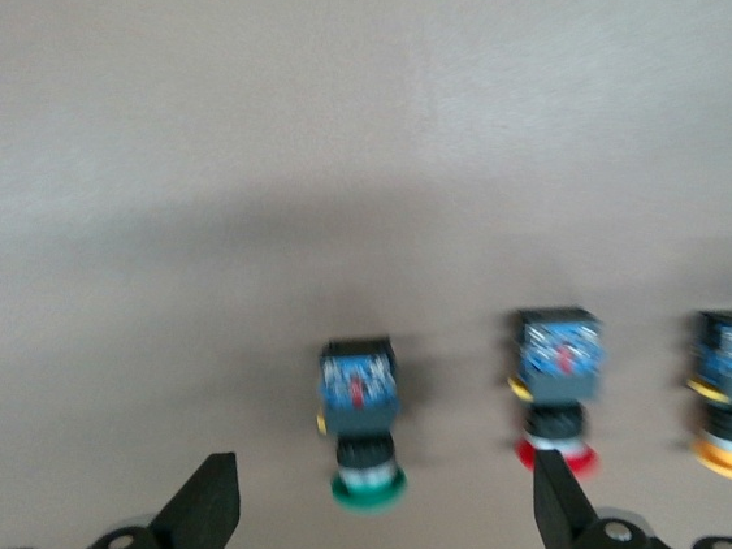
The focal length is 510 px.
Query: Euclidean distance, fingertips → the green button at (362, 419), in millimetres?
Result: 66
